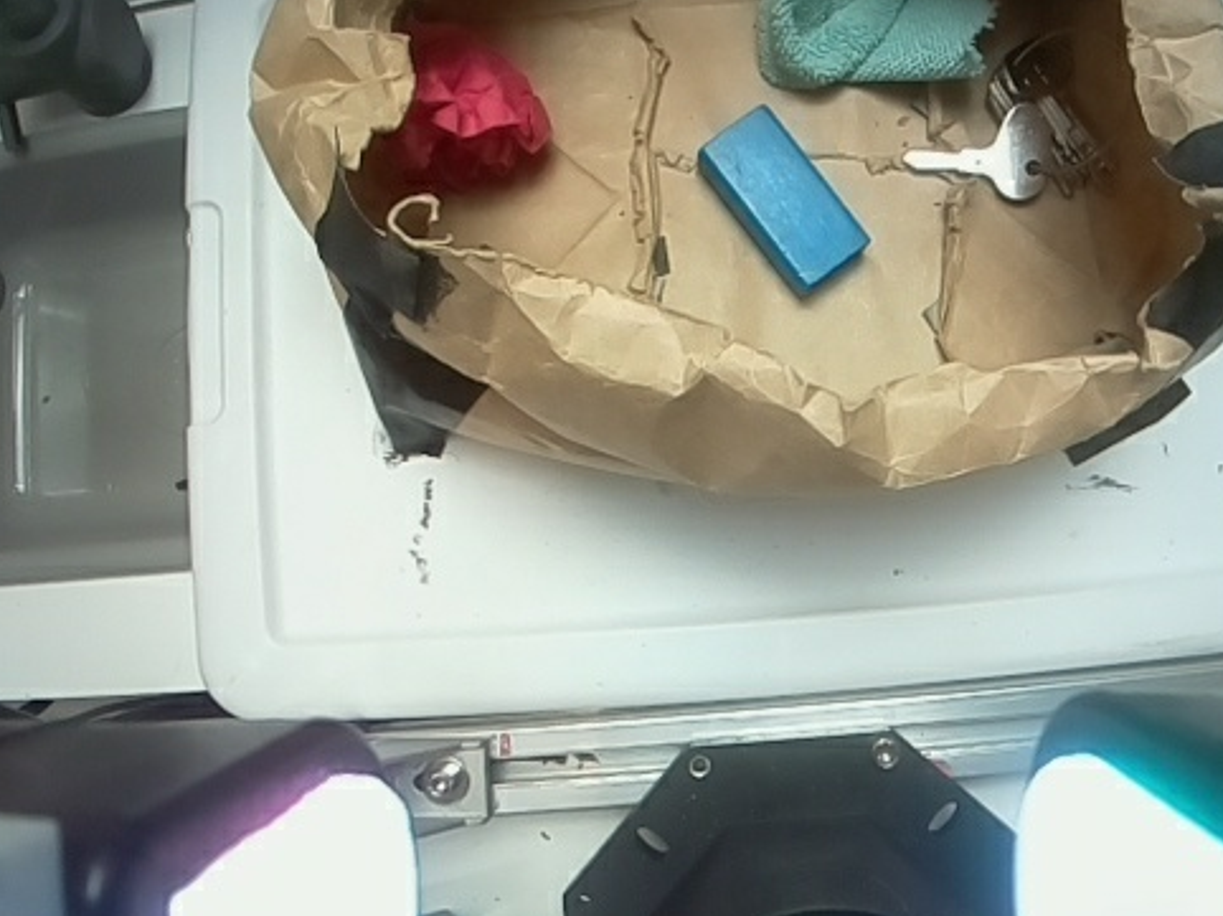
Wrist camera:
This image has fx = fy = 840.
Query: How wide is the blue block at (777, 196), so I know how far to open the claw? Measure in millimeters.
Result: Around 32 mm.
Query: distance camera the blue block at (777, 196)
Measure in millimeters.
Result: Around 285 mm.
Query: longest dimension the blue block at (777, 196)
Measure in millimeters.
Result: Around 62 mm.
